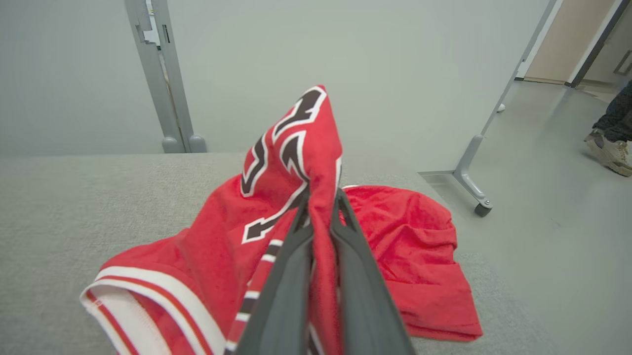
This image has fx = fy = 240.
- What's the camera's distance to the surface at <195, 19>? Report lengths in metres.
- About 0.52 metres.
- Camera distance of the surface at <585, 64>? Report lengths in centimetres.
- About 222 centimetres.
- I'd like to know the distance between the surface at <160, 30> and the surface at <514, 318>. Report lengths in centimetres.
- About 75 centimetres.
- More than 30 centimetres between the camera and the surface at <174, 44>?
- Yes.
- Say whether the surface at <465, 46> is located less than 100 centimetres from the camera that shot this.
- Yes.
